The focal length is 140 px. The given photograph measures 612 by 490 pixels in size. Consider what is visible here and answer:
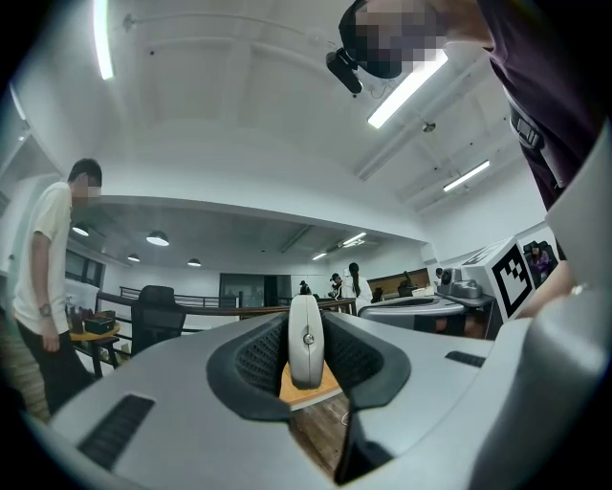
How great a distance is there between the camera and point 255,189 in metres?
2.037

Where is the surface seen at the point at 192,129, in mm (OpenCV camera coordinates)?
(-2074, -2078, 1787)

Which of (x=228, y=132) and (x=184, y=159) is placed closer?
(x=184, y=159)

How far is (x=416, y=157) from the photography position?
8.642 feet

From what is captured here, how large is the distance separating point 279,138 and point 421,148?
10.206ft

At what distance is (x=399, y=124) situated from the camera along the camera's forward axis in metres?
2.014

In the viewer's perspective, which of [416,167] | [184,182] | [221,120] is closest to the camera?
[184,182]

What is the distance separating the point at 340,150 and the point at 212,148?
2.465 meters

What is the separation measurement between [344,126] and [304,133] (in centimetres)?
77.2

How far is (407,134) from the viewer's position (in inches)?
84.97

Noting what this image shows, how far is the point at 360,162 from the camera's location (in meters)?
2.968

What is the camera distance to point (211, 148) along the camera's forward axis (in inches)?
74.44

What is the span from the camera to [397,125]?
2044 millimetres

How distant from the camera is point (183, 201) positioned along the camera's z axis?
4.972 feet

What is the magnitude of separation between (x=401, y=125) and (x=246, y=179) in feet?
9.921

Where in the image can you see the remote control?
(304, 342)

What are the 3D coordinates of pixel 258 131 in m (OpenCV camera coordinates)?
(-0.928, -2.156, 2.278)

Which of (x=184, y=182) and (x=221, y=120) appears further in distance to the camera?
(x=221, y=120)
